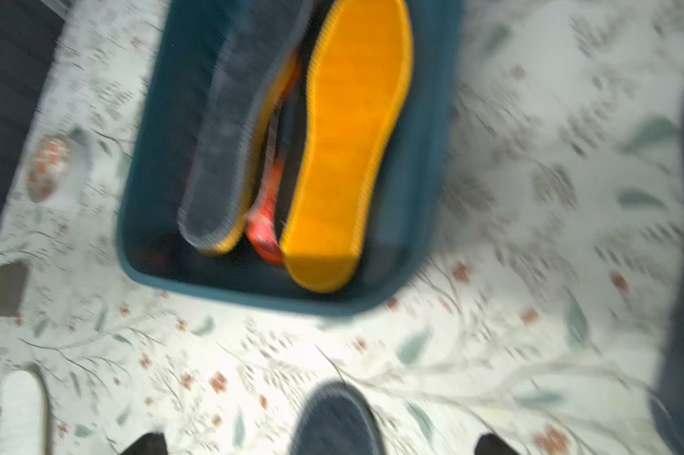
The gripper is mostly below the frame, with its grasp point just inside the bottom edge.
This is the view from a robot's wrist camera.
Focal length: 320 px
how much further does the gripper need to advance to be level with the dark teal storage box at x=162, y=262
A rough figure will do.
I'd say 18 centimeters.
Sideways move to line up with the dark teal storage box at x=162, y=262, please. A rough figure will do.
My estimate is 14 centimeters to the left.
